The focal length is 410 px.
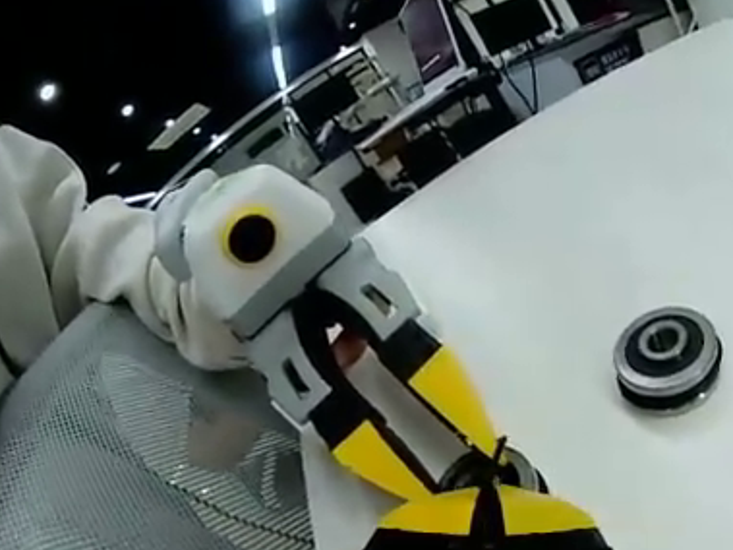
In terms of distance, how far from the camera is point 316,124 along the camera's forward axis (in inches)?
143.22

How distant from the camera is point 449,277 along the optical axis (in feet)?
1.052

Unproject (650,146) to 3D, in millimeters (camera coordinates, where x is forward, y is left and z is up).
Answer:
(287, -244, 121)

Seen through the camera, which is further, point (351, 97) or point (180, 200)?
point (351, 97)

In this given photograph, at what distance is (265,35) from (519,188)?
479.6 centimetres

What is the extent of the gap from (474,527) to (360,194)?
4017mm

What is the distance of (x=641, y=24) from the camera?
1.590 m

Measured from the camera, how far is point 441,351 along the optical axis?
15.2 cm

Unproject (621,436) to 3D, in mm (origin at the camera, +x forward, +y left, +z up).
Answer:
(121, -91, -61)

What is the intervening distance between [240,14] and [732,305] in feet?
14.678

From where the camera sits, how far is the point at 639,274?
0.593 ft

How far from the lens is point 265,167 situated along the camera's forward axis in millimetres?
181

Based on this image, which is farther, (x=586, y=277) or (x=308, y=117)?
(x=308, y=117)

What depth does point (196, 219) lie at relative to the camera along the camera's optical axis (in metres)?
0.182

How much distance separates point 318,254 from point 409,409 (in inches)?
3.89

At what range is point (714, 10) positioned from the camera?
51.61 inches

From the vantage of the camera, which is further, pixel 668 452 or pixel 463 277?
pixel 463 277
